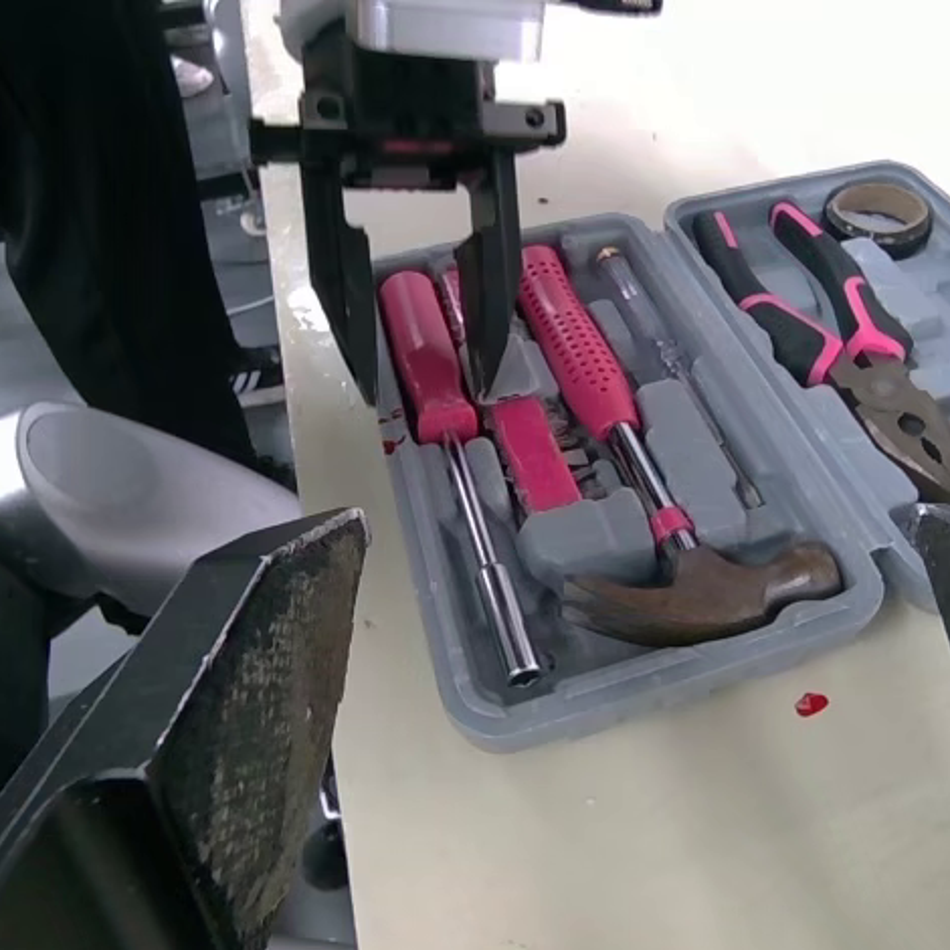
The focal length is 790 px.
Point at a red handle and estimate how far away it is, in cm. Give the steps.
Location: (585, 364)
Opposite edges: (545, 355), (596, 330)
Size in the image = sqrt((596 - 545)**2 + (355 - 330)**2) = 57 px
Real size ~ 2.0 cm
Depth = focal length * real size / size in the image = 790 * 2.0 / 57 = 27.7 cm
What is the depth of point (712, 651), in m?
0.194
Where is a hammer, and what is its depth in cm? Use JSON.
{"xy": [714, 597], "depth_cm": 20.2}
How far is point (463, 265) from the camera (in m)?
0.253
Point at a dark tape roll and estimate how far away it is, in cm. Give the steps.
Location: (858, 201)
Opposite edges: (829, 198), (930, 233)
Size in the image = sqrt((930 - 829)**2 + (233 - 198)**2) = 107 px
Real size ~ 4.3 cm
Depth = focal length * real size / size in the image = 790 * 4.3 / 107 = 31.7 cm
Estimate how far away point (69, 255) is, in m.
0.840
